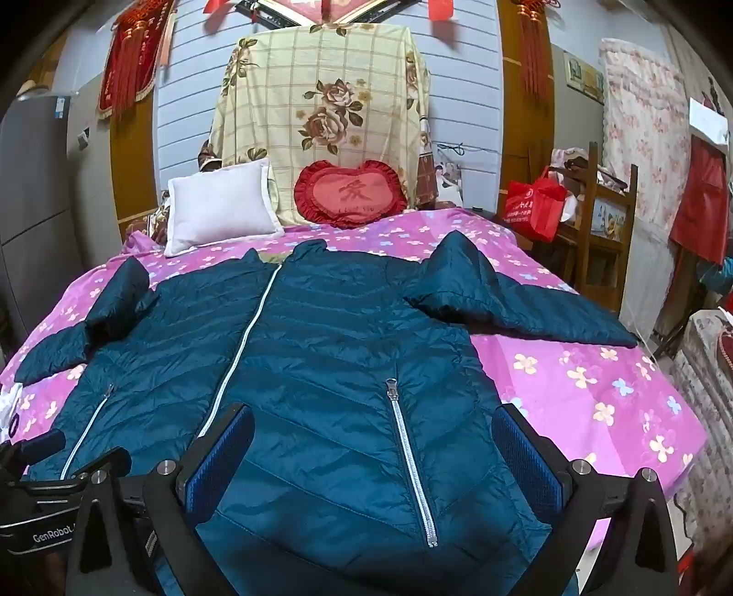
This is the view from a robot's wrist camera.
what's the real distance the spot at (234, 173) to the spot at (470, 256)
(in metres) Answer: 0.941 meters
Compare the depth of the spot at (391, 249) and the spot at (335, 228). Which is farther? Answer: the spot at (335, 228)
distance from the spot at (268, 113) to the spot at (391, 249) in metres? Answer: 0.836 meters
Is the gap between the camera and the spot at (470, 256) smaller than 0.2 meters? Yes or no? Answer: no
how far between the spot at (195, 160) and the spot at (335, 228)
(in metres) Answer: 0.840 meters
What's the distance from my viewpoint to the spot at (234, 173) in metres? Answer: 0.873 meters
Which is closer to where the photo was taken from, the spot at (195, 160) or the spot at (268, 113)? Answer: the spot at (268, 113)
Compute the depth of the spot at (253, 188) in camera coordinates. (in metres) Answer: 0.887 meters
